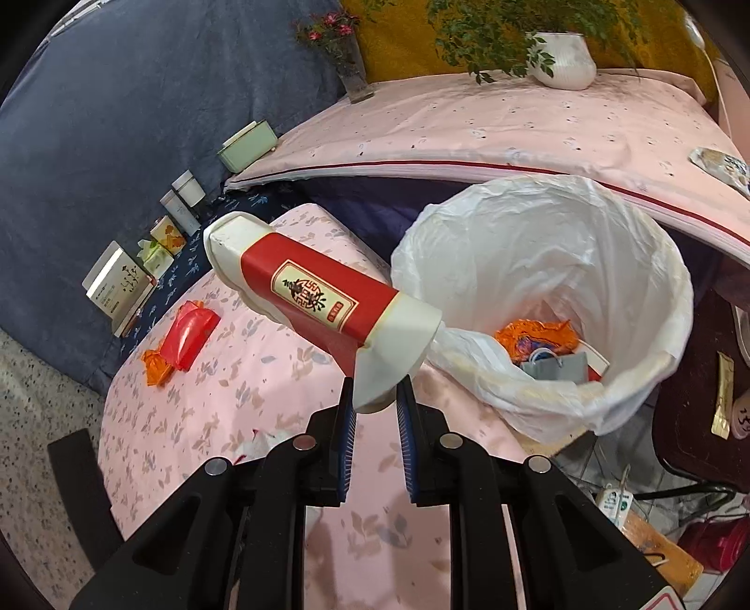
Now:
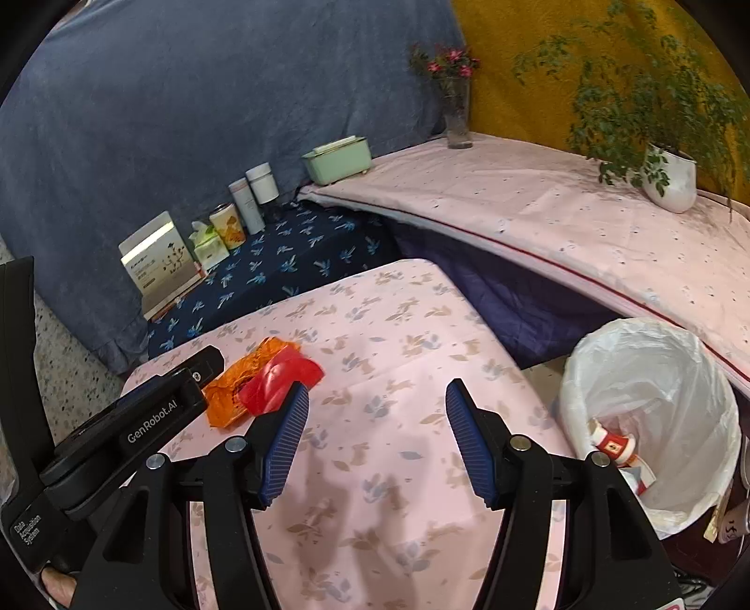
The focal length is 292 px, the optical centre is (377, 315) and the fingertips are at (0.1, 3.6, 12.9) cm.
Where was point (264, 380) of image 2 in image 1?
[180, 338]
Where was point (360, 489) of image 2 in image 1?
[234, 399]
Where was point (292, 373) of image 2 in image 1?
[199, 325]
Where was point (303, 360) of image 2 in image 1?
[206, 312]
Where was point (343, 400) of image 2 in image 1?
[230, 332]
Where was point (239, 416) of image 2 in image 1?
[166, 372]
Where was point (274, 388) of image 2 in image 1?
[187, 341]
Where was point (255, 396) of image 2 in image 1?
[174, 351]
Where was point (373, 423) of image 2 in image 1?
[246, 342]
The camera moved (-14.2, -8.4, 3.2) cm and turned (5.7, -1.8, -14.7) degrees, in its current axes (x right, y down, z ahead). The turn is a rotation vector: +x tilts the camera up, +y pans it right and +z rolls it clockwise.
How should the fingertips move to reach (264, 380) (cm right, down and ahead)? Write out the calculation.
Same point in image 1: (180, 338)
Lens distortion: too large to triangulate
Depth ≈ 30.1 cm
Right of the camera ≈ -12.6 cm
Down from the camera ≈ 7.3 cm
From the fingertips = (right, down, depth) − fingertips = (-12.6, 7.3, 30.1) − (0.1, 3.6, 12.9) = (-12.7, 3.7, 17.2) cm
If I closed now, would that point be between the fingertips? no
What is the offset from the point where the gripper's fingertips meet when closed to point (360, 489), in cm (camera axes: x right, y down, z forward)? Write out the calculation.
Same point in image 1: (234, 399)
Lens distortion: too large to triangulate
Depth ≈ 22.6 cm
Right of the camera ≈ -1.5 cm
Down from the camera ≈ 15.5 cm
From the fingertips = (right, down, depth) − fingertips = (-1.5, 15.5, 22.6) − (0.1, 3.6, 12.9) = (-1.6, 11.9, 9.7) cm
If I closed now, would that point be between the fingertips? no
